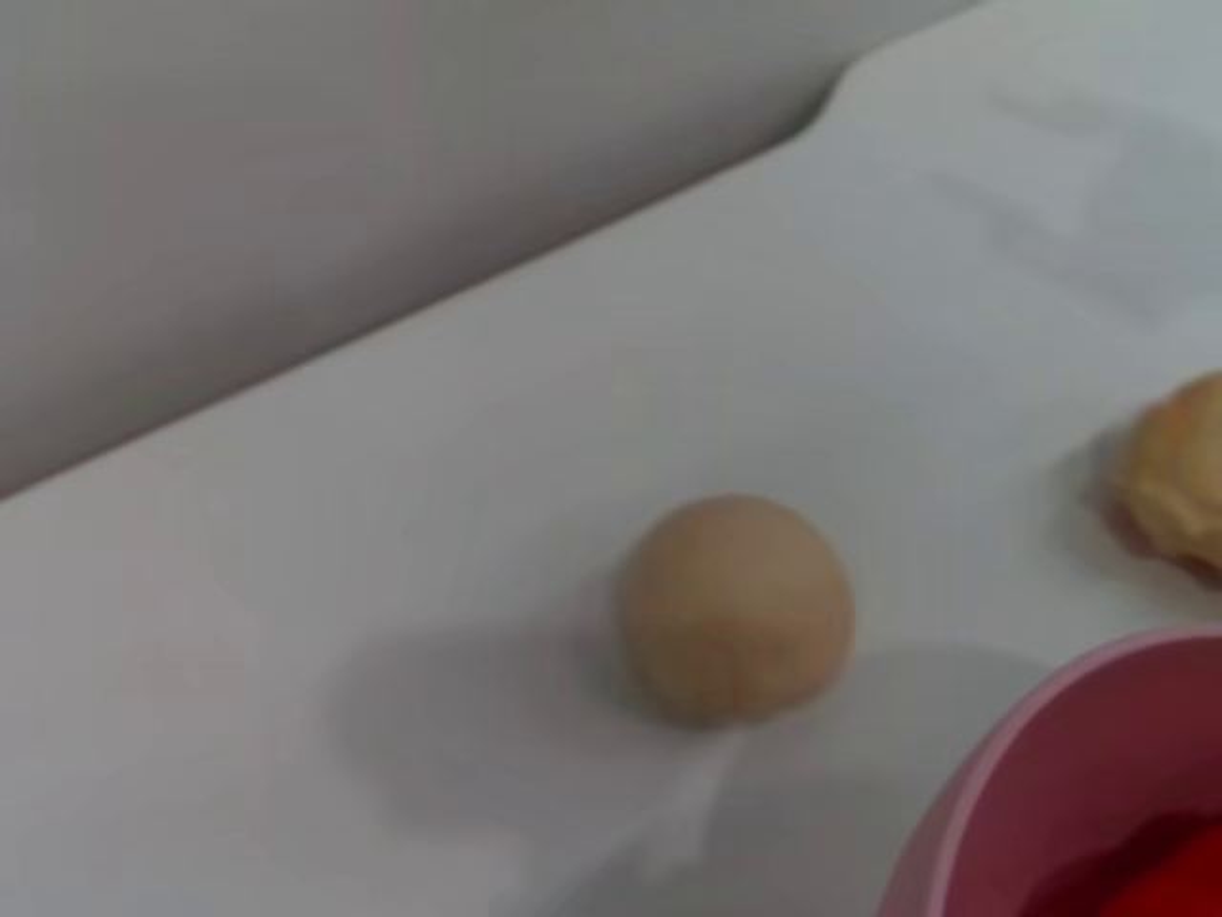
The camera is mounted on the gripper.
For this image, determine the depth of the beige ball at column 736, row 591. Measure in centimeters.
28.7 centimeters
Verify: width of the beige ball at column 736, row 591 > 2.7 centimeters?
yep
